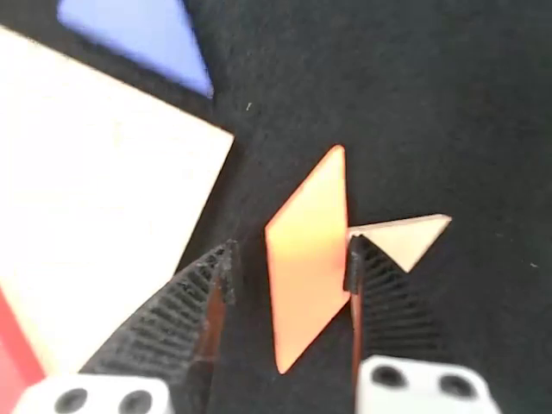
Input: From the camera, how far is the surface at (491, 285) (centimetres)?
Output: That's 14.0 centimetres.
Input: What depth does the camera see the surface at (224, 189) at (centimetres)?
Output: Approximately 12.6 centimetres.
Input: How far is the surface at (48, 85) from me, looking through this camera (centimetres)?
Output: Looks like 11.6 centimetres.
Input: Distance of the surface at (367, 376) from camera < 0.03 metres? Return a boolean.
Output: False
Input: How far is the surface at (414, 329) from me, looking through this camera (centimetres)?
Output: I'd say 8.7 centimetres.
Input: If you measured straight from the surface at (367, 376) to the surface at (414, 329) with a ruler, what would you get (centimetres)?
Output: About 1.8 centimetres apart.
